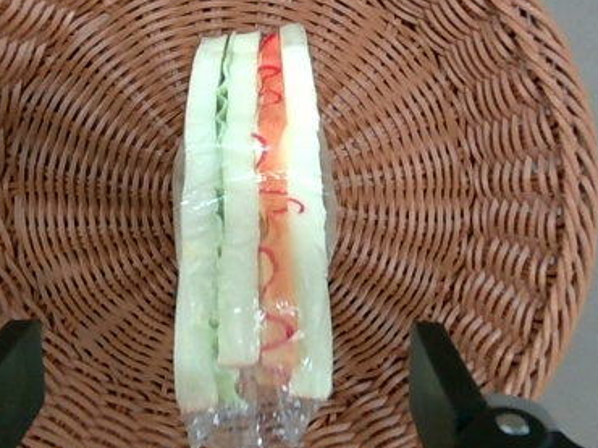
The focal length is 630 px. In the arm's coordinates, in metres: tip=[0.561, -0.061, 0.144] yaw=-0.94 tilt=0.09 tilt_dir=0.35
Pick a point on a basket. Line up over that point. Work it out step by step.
Basket: at (0, 141)
Where the gripper would land: (234, 298)
Gap right in the picture: about -0.111 m
Gap up in the picture: about 0.039 m
Picture right, in the arm's axes = (cos(yaw), sin(yaw)) = (cos(-0.94), sin(-0.94)) = (0.590, -0.808)
Picture up, in the arm's axes = (-sin(yaw), cos(yaw)) = (0.808, 0.590)
Move = gap right * picture right + gap up * picture up = -0.111 * (0.590, -0.808) + 0.039 * (0.808, 0.590) = (-0.034, 0.113) m
Goal = tip + move = (0.561, -0.061) + (-0.034, 0.113) = (0.527, 0.052) m
Length of the move = sqrt((-0.034)^2 + 0.113^2) = 0.118 m
Lined up before the move (within 0.02 m)? 0.118 >= 0.02, so no
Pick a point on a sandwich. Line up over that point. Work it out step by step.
Sandwich: at (249, 230)
Where the gripper would land: (234, 298)
Gap right in the picture: about 0.004 m
Gap up in the picture: about 0.017 m
Picture right, in the arm's axes = (cos(yaw), sin(yaw)) = (cos(-0.94), sin(-0.94)) = (0.590, -0.808)
Picture up, in the arm's axes = (-sin(yaw), cos(yaw)) = (0.808, 0.590)
Move = gap right * picture right + gap up * picture up = 0.004 * (0.590, -0.808) + 0.017 * (0.808, 0.590) = (0.016, 0.007) m
Goal = tip + move = (0.561, -0.061) + (0.016, 0.007) = (0.577, -0.054) m
Length of the move = sqrt(0.016^2 + 0.007^2) = 0.017 m
Lined up before the move (within 0.02 m)? 0.017 < 0.02, so yes
